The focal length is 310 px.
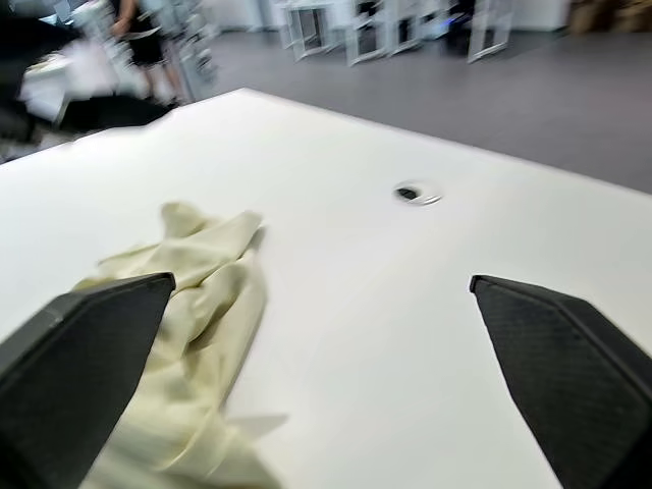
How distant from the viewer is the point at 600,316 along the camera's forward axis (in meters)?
0.06

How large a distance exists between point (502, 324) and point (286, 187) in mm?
363

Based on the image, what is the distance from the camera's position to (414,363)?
0.21m

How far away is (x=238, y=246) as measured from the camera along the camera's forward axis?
13.16 inches

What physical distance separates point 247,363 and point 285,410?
4.7 cm

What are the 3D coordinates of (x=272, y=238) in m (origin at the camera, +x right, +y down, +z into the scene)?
(-0.057, -0.023, 0.335)

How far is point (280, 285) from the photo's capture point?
11.05 inches

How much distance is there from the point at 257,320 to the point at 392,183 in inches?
9.21

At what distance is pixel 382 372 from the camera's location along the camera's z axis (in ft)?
0.69

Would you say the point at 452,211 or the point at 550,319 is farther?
the point at 452,211

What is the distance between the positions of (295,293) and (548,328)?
218 mm

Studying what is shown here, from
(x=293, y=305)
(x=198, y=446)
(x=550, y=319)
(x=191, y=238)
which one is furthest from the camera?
(x=191, y=238)

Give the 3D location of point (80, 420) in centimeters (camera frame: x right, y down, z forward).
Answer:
(-4.8, 3.2, 6.1)

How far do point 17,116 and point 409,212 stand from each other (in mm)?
325

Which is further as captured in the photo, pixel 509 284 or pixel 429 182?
pixel 429 182

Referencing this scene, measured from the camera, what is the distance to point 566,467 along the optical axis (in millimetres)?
63

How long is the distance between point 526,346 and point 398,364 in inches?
5.84

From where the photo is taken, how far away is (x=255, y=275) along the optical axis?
293 mm

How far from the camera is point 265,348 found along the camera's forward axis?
23.4 cm

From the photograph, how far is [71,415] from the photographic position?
0.191ft

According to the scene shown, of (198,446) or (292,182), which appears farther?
(292,182)

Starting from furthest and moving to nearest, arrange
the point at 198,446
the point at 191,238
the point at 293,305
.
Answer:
the point at 191,238, the point at 293,305, the point at 198,446

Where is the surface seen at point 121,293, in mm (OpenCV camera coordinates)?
(-48, 8, 74)
